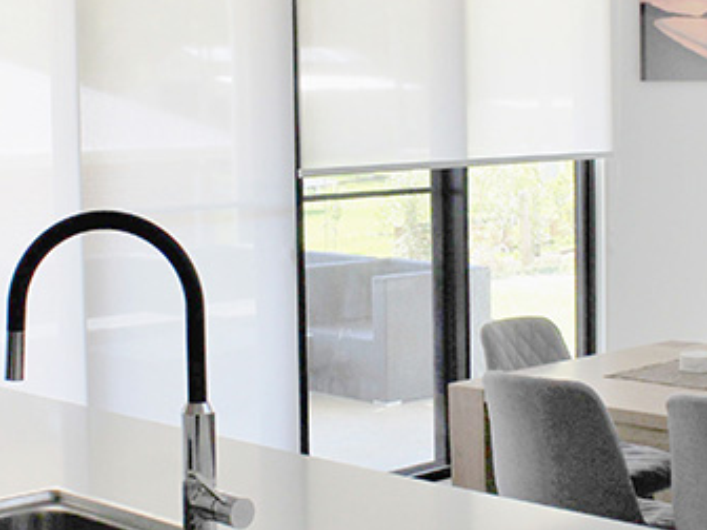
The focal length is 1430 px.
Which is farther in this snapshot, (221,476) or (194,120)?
(194,120)

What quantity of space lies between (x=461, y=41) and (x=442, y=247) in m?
0.86

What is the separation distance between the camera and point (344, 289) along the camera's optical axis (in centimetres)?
569

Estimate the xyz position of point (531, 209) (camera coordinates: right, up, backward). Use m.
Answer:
(0.78, 0.25, -6.29)

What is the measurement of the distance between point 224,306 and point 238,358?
8.2 inches

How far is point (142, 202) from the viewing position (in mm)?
4990

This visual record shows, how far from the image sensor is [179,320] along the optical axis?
5.17 meters

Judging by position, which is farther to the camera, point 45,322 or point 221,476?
point 45,322

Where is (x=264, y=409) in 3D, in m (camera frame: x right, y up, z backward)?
(-0.33, -0.53, -5.41)

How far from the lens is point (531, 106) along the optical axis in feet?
20.1

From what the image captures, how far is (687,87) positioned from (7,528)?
5168 millimetres

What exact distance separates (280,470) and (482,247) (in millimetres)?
3811

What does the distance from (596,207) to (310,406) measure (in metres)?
1.69

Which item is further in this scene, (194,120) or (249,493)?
(194,120)

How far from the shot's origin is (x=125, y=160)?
4942mm

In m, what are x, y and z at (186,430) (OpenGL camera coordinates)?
(-0.22, -0.22, -1.96)

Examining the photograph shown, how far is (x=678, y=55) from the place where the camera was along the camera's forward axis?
6.69 m

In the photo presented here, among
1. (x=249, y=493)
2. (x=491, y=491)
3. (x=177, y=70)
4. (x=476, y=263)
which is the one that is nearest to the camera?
(x=249, y=493)

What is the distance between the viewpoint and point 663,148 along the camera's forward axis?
6695 millimetres

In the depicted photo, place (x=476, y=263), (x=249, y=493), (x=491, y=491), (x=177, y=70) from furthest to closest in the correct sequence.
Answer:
(x=476, y=263)
(x=177, y=70)
(x=491, y=491)
(x=249, y=493)

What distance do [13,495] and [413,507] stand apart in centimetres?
63

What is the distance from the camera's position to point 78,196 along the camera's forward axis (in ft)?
15.9

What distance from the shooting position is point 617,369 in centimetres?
426
